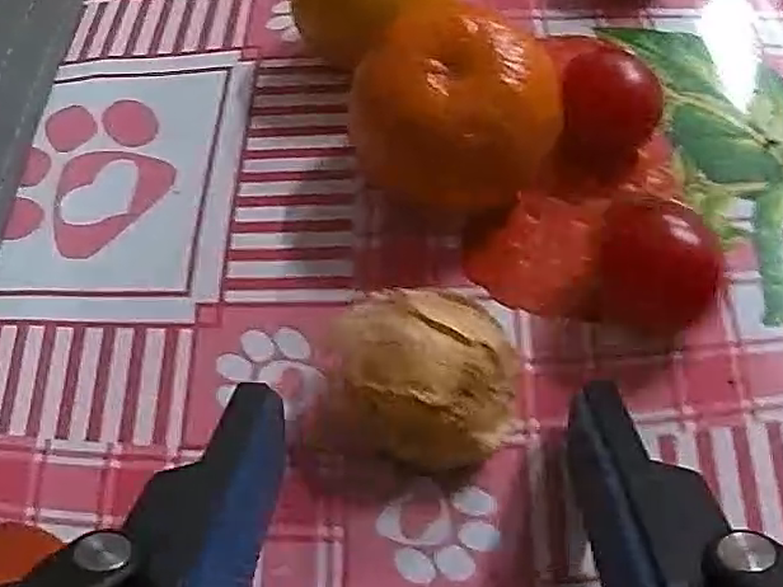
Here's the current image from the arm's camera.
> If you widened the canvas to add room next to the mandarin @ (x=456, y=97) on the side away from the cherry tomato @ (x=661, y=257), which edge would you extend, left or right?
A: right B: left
B
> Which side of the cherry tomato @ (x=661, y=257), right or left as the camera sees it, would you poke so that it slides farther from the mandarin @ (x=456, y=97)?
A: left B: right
A
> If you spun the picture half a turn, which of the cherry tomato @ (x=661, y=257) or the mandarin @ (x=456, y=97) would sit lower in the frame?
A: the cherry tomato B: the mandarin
B
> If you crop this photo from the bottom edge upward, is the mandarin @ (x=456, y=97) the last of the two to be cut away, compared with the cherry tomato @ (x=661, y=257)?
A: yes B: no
A
